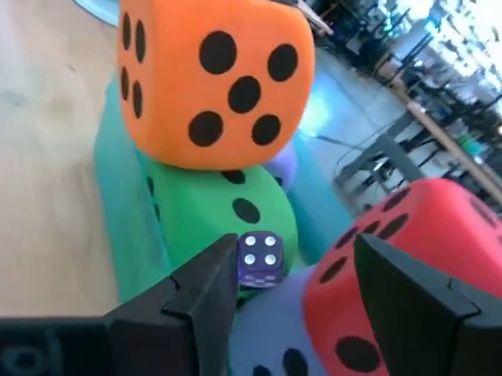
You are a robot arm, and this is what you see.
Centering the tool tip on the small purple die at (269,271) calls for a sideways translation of 8 millimetres left.
